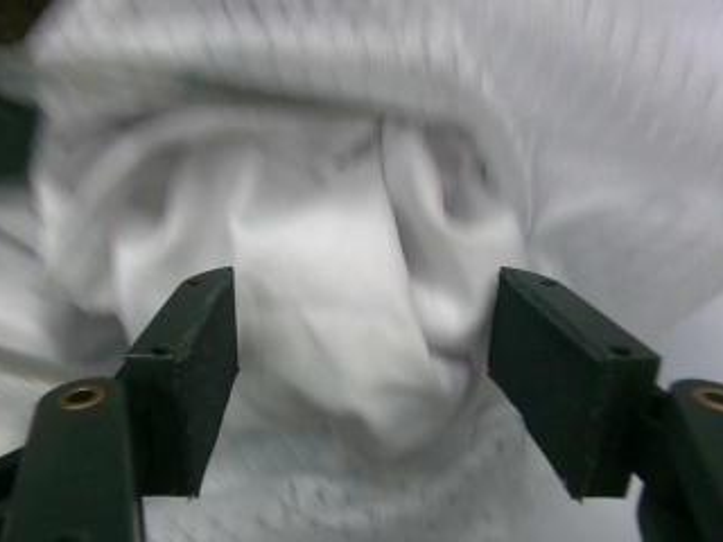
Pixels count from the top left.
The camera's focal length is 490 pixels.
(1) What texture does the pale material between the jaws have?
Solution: It is creased and rumpled, with soft folds.
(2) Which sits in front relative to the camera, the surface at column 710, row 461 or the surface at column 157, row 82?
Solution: the surface at column 710, row 461
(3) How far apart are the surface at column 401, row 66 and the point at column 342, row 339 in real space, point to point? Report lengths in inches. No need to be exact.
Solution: ~2 in
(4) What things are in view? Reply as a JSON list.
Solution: ["white crumpled fabric", "two dark gripper fingers"]
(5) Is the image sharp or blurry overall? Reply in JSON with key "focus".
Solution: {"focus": "blurry"}
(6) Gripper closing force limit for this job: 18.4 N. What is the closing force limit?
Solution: The closing force limit is 18.4 N.
